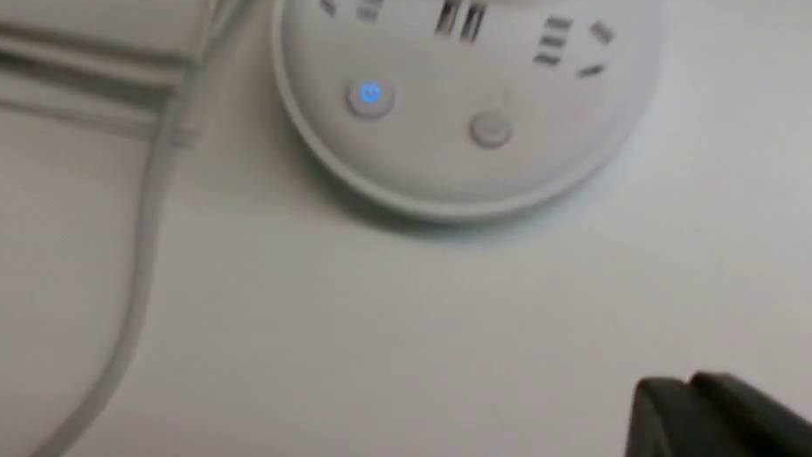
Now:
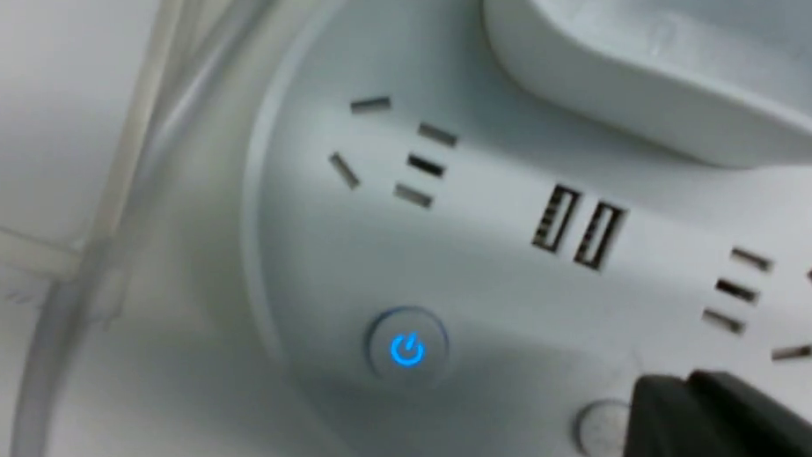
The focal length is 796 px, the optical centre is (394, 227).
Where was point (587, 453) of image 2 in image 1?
[481, 141]
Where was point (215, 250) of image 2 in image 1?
[258, 93]
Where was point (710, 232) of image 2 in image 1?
[534, 11]
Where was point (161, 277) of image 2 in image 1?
[226, 113]
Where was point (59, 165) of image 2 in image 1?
[171, 13]
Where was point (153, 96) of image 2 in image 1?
out of view
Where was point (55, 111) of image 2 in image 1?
out of view
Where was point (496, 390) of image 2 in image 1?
[423, 116]
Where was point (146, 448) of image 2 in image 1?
[220, 221]
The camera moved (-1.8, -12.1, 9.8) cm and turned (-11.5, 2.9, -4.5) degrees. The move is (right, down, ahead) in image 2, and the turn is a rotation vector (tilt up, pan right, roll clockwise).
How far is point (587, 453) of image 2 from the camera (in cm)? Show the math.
In image 1: (481, 141)
Lens distortion: small
Corrected for the turn = (481, 141) rotated by (11.5, -2.9, 4.5) degrees = (456, -20)
Parallax in y = -20 − 453 = -473 px
Pixels from centre = -20 − 227 = -247 px
Depth = (focal length × move down − pixels from centre × move ahead) ÷ parallax = (796 × (-12.1) − (-247) × 9.8) ÷ (-473) = (-9631.6 − (-2420.6)) ÷ (-473) = -7211 ÷ (-473) = 15.2 cm
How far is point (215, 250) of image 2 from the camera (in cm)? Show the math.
In image 1: (258, 93)
Lens distortion: small
Corrected for the turn = (258, 93) rotated by (11.5, -2.9, 4.5) degrees = (225, -95)
Parallax in y = -95 − 250 = -345 px
Pixels from centre = -95 − 227 = -322 px
Depth = (focal length × move down − pixels from centre × move ahead) ÷ parallax = (796 × (-12.1) − (-322) × 9.8) ÷ (-345) = (-9631.6 − (-3155.6)) ÷ (-345) = -6476 ÷ (-345) = 18.8 cm
